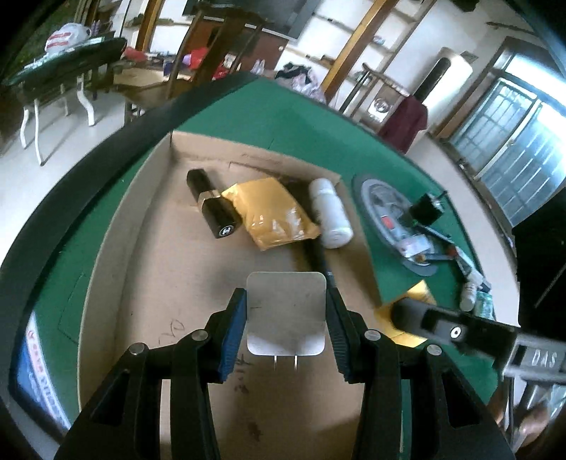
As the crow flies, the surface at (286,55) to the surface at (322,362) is 227.0 cm.
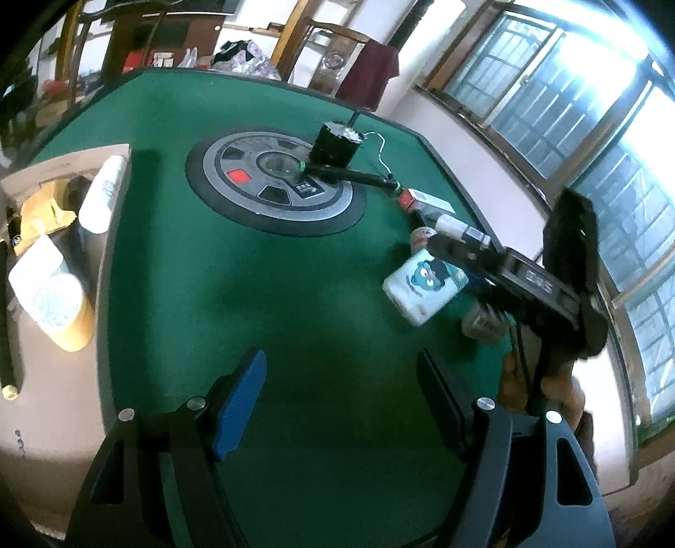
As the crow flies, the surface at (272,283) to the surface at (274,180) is 13.7 cm.
